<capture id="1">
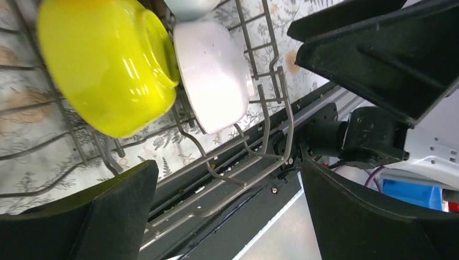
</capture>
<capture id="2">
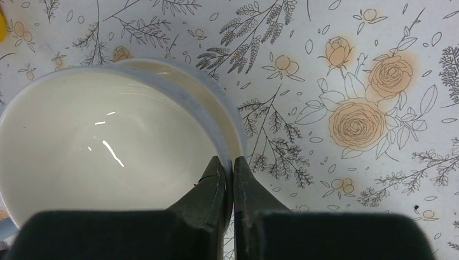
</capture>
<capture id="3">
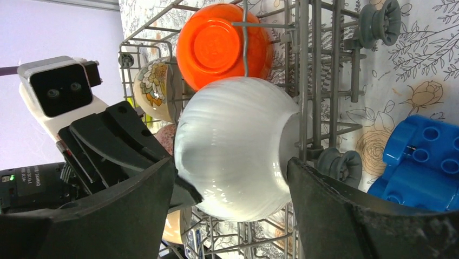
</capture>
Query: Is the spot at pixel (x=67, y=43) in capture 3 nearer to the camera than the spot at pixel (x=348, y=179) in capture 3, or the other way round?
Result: The spot at pixel (x=348, y=179) in capture 3 is the nearer one.
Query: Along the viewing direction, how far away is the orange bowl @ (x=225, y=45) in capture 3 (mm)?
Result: Somewhere near 220 mm.
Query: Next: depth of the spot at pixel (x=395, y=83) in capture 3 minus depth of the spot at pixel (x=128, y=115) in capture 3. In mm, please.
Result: Around -28 mm, I think.
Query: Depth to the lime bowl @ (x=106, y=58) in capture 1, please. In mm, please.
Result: The depth is 148 mm.
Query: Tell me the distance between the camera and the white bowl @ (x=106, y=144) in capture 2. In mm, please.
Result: 170 mm from the camera.
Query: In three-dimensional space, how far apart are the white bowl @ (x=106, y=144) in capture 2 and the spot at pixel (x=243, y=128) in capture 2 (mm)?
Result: They're about 105 mm apart.
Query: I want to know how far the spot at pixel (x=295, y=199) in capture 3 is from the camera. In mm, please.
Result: The camera is 132 mm from the spot at pixel (x=295, y=199) in capture 3.
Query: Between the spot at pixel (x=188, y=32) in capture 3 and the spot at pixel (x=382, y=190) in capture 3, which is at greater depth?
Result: Looks like the spot at pixel (x=188, y=32) in capture 3.
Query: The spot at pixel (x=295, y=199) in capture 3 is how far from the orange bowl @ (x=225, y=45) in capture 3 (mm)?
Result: Somewhere around 155 mm.
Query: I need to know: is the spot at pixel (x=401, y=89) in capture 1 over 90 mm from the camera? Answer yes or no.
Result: yes
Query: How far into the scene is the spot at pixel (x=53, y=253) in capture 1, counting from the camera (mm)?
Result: The spot at pixel (x=53, y=253) in capture 1 sits about 63 mm away.
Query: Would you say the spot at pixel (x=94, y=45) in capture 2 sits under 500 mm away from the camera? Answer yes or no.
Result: yes
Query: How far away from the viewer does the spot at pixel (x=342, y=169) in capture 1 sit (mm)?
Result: Depth: 541 mm.
